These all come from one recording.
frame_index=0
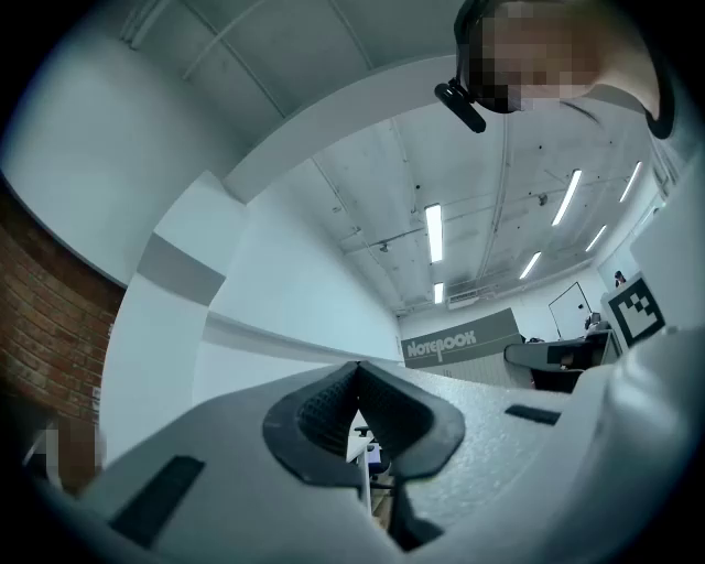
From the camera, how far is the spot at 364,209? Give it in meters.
The spot at 364,209 lies at roughly 2.37 meters from the camera.

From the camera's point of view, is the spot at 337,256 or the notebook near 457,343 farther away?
From the camera's viewpoint, the farther of the notebook near 457,343 and the spot at 337,256 is the spot at 337,256.

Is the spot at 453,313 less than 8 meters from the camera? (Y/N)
Y.

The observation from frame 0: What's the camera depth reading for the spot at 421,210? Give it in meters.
The spot at 421,210 has a depth from the camera of 2.45 meters.

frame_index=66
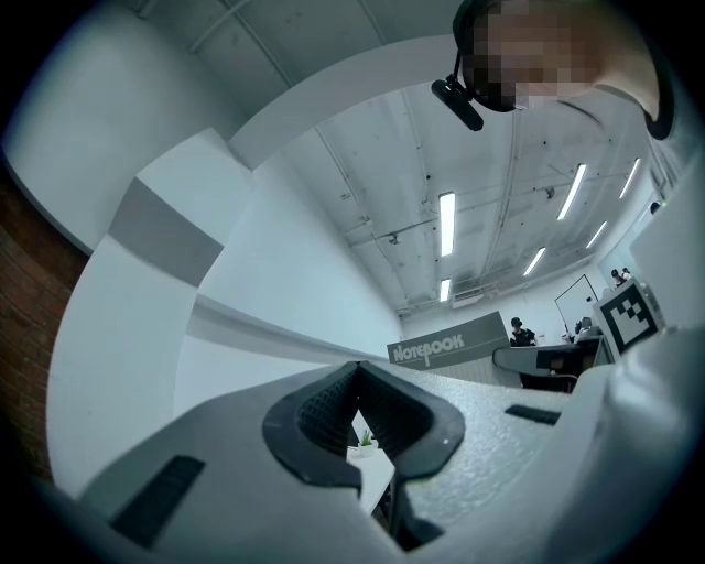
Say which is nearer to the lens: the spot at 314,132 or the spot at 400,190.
Weighing the spot at 314,132 against the spot at 400,190 for camera distance, the nearer is the spot at 314,132.

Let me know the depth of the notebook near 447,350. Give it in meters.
Measured from the camera, the notebook near 447,350 is 0.21 meters away.

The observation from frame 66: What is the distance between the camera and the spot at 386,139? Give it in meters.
The distance from the camera to the spot at 386,139 is 1.54 meters.

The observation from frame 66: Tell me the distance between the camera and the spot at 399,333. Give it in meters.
The spot at 399,333 sits 4.63 meters from the camera.

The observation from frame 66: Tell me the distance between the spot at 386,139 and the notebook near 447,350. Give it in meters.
Measured point to point, the spot at 386,139 and the notebook near 447,350 are 2.19 meters apart.

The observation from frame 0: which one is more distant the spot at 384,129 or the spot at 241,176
Between the spot at 241,176 and the spot at 384,129, the one that lies farther from the camera is the spot at 384,129.

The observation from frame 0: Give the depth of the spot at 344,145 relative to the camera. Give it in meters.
The spot at 344,145 has a depth from the camera of 1.62 meters.

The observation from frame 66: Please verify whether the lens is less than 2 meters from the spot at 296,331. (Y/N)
Y.

